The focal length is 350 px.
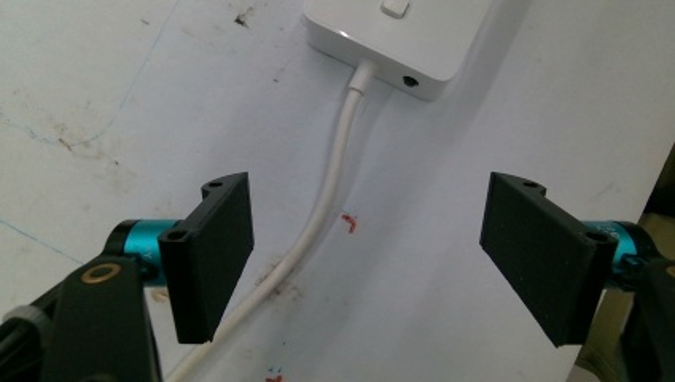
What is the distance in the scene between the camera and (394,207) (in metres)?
0.20

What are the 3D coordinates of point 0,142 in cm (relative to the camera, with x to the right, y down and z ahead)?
(-20.0, -2.9, 20.4)

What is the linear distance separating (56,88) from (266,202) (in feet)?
0.48

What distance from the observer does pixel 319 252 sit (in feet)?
0.64

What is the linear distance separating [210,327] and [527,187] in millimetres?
91

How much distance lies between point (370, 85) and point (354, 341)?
0.15 m

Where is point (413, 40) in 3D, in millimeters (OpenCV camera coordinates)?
(38, -76, 173)

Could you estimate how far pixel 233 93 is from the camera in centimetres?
20.3

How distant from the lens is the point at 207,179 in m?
0.20

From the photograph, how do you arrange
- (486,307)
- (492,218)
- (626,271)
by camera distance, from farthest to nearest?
1. (486,307)
2. (492,218)
3. (626,271)

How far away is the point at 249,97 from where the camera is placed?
0.20m

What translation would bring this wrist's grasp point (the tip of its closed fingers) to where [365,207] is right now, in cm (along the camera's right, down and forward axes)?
(0.6, 0.2, 8.3)

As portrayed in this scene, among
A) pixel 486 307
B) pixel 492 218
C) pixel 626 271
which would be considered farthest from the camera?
pixel 486 307

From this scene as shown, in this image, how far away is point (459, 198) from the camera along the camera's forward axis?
0.644 feet

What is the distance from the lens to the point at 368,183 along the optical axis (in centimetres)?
19.8

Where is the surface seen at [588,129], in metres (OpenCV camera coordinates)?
(0.144, -0.035, 0.198)

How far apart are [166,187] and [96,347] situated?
0.17 m

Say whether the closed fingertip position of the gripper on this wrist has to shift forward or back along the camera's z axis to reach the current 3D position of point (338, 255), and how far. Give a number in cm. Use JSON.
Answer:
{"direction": "forward", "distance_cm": 8.2}

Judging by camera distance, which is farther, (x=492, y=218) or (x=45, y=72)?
(x=45, y=72)

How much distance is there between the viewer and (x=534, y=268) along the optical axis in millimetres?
88

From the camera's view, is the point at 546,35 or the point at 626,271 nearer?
the point at 626,271

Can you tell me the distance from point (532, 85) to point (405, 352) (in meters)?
0.17

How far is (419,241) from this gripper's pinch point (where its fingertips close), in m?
0.09

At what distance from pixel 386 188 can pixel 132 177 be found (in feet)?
0.48

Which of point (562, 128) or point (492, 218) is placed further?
point (562, 128)

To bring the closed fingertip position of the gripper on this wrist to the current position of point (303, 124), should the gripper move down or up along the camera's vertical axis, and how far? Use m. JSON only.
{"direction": "up", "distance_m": 0.046}

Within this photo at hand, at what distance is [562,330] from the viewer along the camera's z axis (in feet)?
0.26
